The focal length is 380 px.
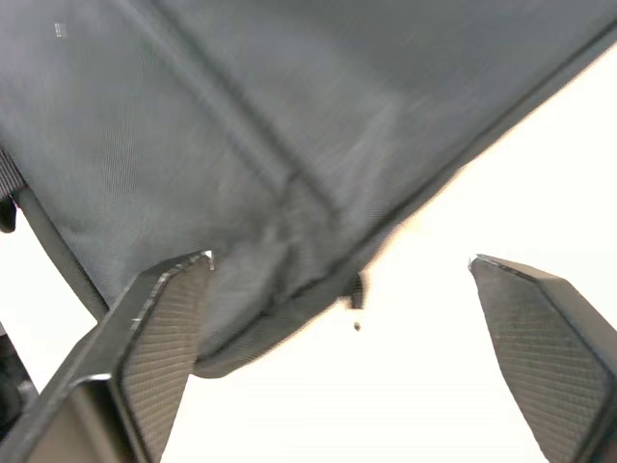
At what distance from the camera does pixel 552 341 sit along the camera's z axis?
6.7 cm

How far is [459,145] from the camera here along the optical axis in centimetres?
15.4

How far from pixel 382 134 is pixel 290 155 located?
4.0 centimetres

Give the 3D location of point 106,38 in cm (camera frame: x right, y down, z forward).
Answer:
(-9.7, -9.2, 18.0)

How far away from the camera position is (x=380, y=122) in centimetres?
16.2

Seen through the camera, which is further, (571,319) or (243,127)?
(243,127)

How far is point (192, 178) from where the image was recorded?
17.0 cm

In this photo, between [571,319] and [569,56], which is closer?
[571,319]

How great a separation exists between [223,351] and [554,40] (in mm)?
178

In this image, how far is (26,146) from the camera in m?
0.189

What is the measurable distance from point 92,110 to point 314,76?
4.27 inches

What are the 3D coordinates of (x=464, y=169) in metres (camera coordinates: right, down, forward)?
(0.062, -0.024, 0.153)

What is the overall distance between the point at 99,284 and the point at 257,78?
11.8 centimetres

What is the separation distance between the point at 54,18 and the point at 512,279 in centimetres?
22.9

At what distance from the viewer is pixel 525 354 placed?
77 millimetres

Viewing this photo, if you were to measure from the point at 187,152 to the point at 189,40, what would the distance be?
0.052 metres

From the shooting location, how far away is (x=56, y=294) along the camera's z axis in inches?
6.90

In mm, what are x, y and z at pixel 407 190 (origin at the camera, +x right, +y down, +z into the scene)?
(39, -16, 152)

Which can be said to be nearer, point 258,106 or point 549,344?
point 549,344

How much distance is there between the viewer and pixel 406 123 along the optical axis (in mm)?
160

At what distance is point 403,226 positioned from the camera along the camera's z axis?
15.4 centimetres
